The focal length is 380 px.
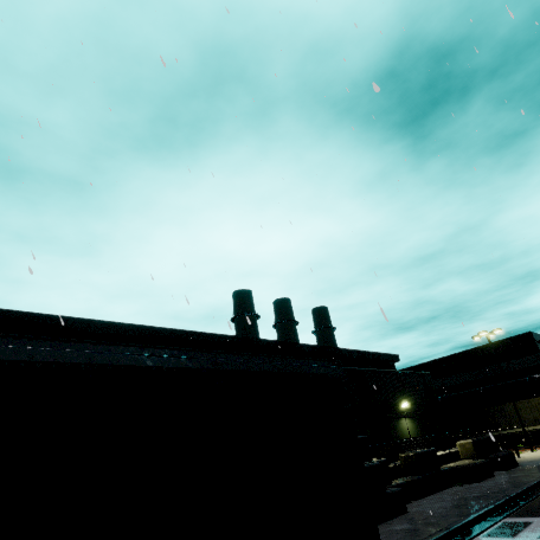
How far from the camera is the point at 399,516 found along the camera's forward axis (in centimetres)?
1285

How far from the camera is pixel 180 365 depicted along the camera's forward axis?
13.8 ft

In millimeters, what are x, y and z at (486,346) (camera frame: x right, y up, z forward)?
(24923, -9285, 43010)

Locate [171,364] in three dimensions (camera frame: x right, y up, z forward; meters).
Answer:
(-1.09, -1.08, 4.13)

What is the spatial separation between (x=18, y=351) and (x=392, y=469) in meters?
18.0

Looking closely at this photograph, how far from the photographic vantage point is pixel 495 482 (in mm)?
16983

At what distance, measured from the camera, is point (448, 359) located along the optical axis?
1804 inches

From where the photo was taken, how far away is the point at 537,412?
34.4m

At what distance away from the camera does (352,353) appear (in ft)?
113

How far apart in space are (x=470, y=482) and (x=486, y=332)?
17499 millimetres

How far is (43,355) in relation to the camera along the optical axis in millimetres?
3354

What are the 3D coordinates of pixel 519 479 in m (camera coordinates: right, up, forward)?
(11.55, -9.88, 16.89)

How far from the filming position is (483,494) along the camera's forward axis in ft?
47.6

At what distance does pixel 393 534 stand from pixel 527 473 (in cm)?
1243

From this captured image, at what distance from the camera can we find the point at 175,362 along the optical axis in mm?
4173
